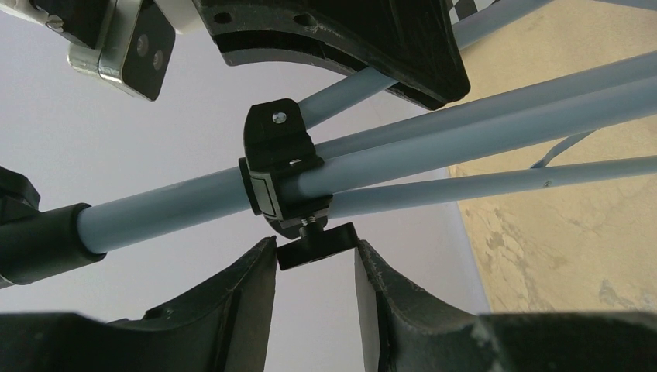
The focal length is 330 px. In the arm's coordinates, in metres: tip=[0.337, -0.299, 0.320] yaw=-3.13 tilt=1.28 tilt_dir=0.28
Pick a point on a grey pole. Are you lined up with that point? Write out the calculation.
Grey pole: at (389, 198)
Spot straight below the gripper: (432, 208)
Offset right in the image ~ -0.008 m
Offset up in the image ~ 0.008 m
Image right, in the arm's axes = (cos(yaw), sin(yaw)) = (cos(-3.13), sin(-3.13)) = (-1.000, -0.012)
Image up, in the arm's axes = (-sin(yaw), cos(yaw)) = (0.012, -1.000)
Move = offset right * image right + offset up * image up = -0.008 * (-1.000, -0.012) + 0.008 * (0.012, -1.000) = (0.008, -0.008) m
New position = tip + move = (0.337, -0.299) + (0.008, -0.008) = (0.345, -0.307) m
Length of the move = sqrt(0.008**2 + (-0.008)**2) = 0.011 m
Lined up (within 0.02 m)? 0.011 < 0.02, so yes
